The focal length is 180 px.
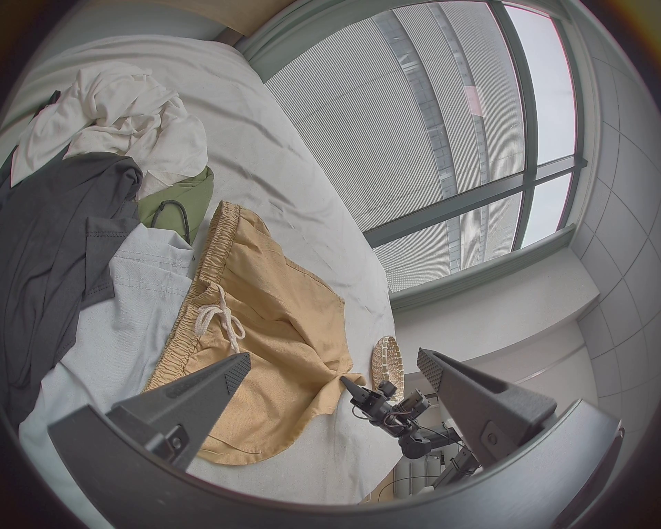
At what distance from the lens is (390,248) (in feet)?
5.178

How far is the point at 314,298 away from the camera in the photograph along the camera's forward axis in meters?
0.454

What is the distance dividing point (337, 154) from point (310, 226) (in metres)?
0.798

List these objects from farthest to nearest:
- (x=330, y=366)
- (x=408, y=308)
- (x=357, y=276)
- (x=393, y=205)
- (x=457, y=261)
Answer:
(x=408, y=308), (x=457, y=261), (x=393, y=205), (x=357, y=276), (x=330, y=366)

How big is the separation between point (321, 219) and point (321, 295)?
315mm

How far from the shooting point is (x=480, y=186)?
114.5 centimetres

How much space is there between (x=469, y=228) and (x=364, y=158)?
3.792 ft

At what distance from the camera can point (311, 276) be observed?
1.535 feet

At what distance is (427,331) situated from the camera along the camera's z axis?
1829 millimetres

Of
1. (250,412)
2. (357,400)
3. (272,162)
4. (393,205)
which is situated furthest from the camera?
(393,205)

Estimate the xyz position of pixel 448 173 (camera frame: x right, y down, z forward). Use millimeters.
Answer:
(893, -691, 1108)

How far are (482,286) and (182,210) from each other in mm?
2543

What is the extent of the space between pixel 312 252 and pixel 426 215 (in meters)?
1.206

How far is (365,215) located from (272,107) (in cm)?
102.6

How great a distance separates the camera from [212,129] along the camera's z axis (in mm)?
288

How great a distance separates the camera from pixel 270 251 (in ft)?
1.034

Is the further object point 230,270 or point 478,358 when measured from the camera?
point 478,358

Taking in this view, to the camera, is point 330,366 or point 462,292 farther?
point 462,292

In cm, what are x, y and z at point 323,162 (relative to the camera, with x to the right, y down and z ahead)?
(-4.7, -69.0, 109.9)

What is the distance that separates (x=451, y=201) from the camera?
124.3cm

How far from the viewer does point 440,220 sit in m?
1.268

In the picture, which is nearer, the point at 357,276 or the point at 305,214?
the point at 305,214

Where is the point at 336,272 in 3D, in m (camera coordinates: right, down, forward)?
(0.023, 0.027, 0.632)
